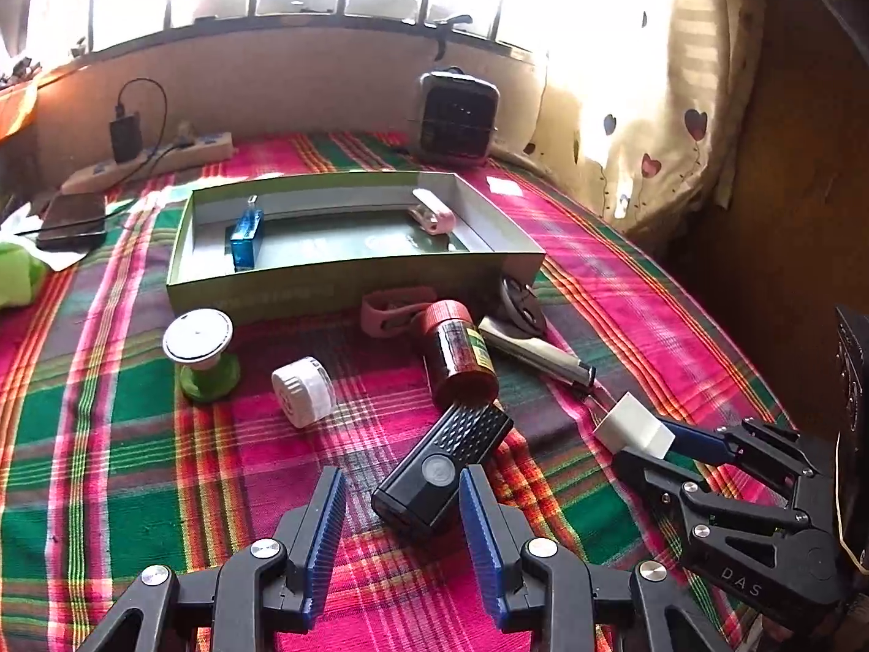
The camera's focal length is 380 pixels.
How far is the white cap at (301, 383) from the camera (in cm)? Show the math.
Physical span: about 2.7 cm
Endpoints: (291, 363), (319, 420)
Apparent span = sqrt((319 - 291)^2 + (420 - 363)^2) = 64 px
Distance = focal length * physical span / apparent span = 380 * 2.7 / 64 = 16.0 cm
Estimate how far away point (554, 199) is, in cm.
45.0
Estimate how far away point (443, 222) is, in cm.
28.8
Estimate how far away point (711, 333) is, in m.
0.295
